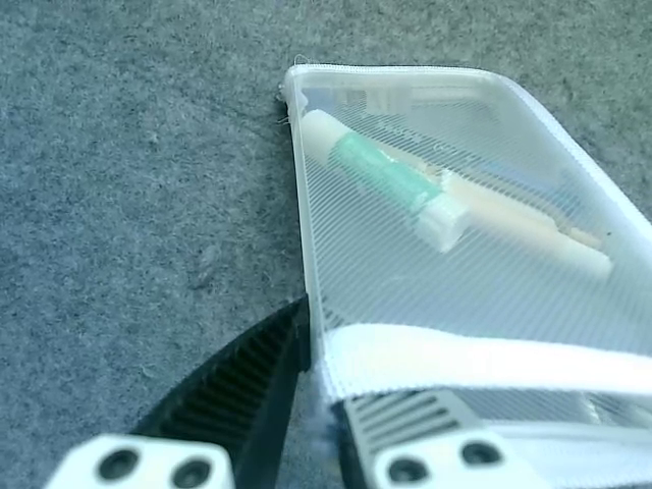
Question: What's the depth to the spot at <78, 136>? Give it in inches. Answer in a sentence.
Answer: The camera is separated from the spot at <78, 136> by 10.4 inches.

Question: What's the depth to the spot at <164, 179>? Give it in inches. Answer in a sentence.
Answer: The camera is separated from the spot at <164, 179> by 10.3 inches.

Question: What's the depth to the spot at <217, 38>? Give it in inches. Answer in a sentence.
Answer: The camera is separated from the spot at <217, 38> by 10.5 inches.

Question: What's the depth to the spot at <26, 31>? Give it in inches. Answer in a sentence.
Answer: The camera is separated from the spot at <26, 31> by 10.6 inches.

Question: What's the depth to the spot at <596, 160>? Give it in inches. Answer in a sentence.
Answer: The camera is separated from the spot at <596, 160> by 10.3 inches.

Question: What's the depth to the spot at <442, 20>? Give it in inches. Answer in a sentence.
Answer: The camera is separated from the spot at <442, 20> by 10.5 inches.

